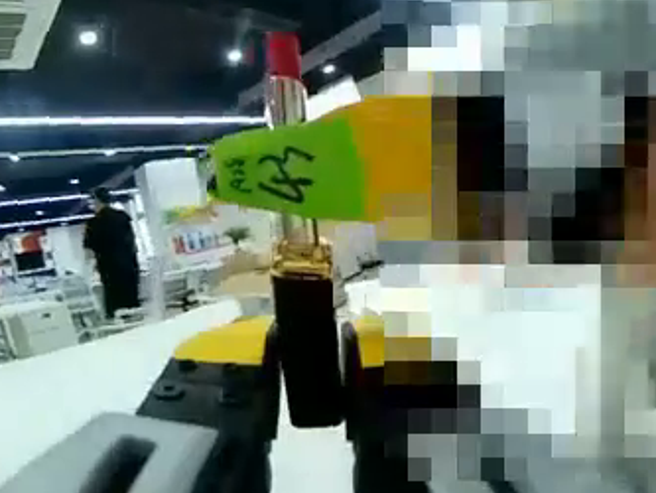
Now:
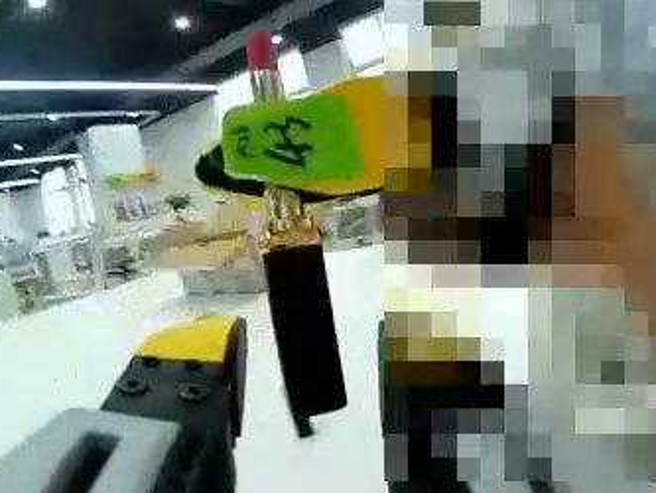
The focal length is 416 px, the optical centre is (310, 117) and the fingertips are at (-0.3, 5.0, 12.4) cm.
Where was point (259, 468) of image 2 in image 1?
[304, 479]
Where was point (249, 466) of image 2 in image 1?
[286, 472]
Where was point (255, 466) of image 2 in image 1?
[300, 474]
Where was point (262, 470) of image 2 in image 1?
[308, 480]
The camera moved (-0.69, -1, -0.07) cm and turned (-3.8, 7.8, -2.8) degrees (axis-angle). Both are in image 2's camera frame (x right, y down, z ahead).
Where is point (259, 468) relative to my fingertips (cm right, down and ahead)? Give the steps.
Same point in image 1: (304, 479)
Lens distortion: too large to triangulate
Depth ≈ 23.7 cm
Right of the camera ≈ -4.0 cm
Down from the camera ≈ 27.3 cm
Offset = (right, down, depth) − fingertips = (-4.0, 27.3, 23.7) − (-0.3, 5.0, 12.4) = (-3.7, 22.3, 11.3) cm
Between the fingers? no
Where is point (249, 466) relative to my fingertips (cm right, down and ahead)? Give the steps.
Same point in image 1: (286, 472)
Lens distortion: too large to triangulate
Depth ≈ 24.0 cm
Right of the camera ≈ -4.8 cm
Down from the camera ≈ 27.5 cm
Offset = (right, down, depth) − fingertips = (-4.8, 27.5, 24.0) − (-0.3, 5.0, 12.4) = (-4.5, 22.5, 11.6) cm
Between the fingers? no
